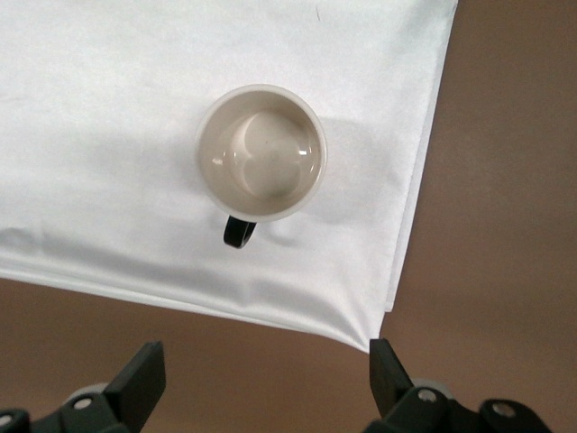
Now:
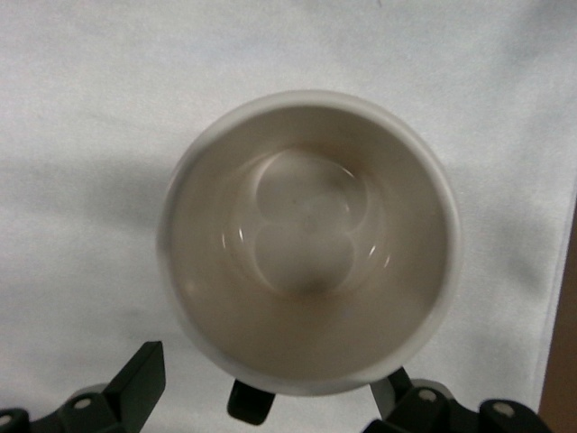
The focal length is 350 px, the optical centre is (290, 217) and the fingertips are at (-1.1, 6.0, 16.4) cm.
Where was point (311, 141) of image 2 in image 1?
[274, 107]
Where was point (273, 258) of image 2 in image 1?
[254, 177]
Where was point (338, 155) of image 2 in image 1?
[289, 116]
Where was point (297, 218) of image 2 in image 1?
[268, 153]
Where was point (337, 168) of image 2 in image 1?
[290, 123]
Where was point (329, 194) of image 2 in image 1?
[286, 138]
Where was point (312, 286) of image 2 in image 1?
[275, 192]
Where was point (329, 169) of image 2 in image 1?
[286, 123]
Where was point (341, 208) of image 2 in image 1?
[293, 147]
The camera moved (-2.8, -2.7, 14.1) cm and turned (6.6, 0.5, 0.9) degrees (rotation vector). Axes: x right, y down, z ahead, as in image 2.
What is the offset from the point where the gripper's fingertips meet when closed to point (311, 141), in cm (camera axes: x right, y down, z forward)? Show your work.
Same point in image 1: (274, 107)
Lens distortion: small
Corrected for the turn = (274, 107) rotated by (-6.6, -0.5, -0.9) degrees = (270, 150)
Disparity in x = 270 - 311 = -41 px
Pixels from centre = 270 - 290 = -20 px
Depth = (focal length * move right - pixels from centre * move ahead) / disparity = (350 * (-2.8) - (-20) * 14.1) / (-41) = (-980 - (-282)) / (-41) = -698 / (-41) = 17.0 cm
Right of the camera = (x - centre x) * depth / focal length = (311 - 290) * 17.0 / 350 = 1.0 cm
Down from the camera = (y - centre y) * depth / focal length = (141 - 217) * 17.0 / 350 = -3.7 cm
From the fingertips = (right, down, depth) - fingertips = (1.0, -3.7, 17.0) - (-1.1, 6.0, 16.4) = (2.1, -9.7, 0.6) cm
If I closed now, would that point be between the fingertips? no
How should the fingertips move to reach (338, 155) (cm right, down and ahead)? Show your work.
Same point in image 1: (289, 116)
Lens distortion: small
Corrected for the turn = (289, 116) rotated by (-6.6, -0.5, -0.9) degrees = (285, 158)
Disparity in x = 285 - 338 = -53 px
Pixels from centre = 285 - 290 = -5 px
Depth = (focal length * move right - pixels from centre * move ahead) / disparity = (350 * (-2.8) - (-5) * 14.1) / (-53) = (-980 - (-70.5)) / (-53) = -909.5 / (-53) = 17.2 cm
Right of the camera = (x - centre x) * depth / focal length = (338 - 290) * 17.2 / 350 = 2.4 cm
Down from the camera = (y - centre y) * depth / focal length = (155 - 217) * 17.2 / 350 = -3.0 cm
From the fingertips = (right, down, depth) - fingertips = (2.4, -3.0, 17.2) - (-1.1, 6.0, 16.4) = (3.5, -9.0, 0.8) cm
If I closed now, would that point be between the fingertips? no
